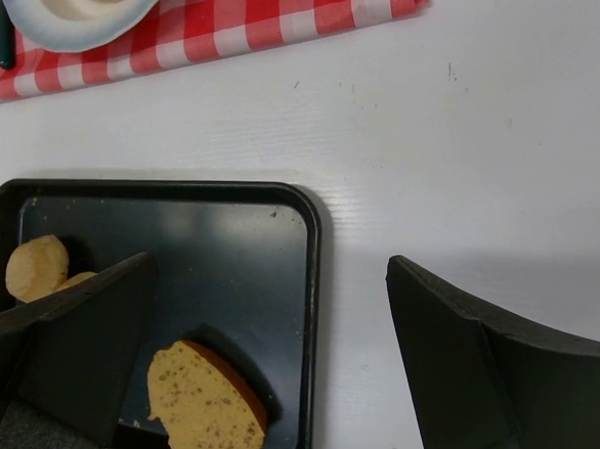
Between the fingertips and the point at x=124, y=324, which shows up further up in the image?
the fingertips

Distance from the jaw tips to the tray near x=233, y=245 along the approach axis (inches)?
4.5 inches

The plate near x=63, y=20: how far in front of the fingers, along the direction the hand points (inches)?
11.0 inches

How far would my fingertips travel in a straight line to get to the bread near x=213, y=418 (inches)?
8.8 inches

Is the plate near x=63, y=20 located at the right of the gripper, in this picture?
nope

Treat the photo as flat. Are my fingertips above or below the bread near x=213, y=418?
above

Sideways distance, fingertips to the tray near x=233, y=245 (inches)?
1.5 inches to the left

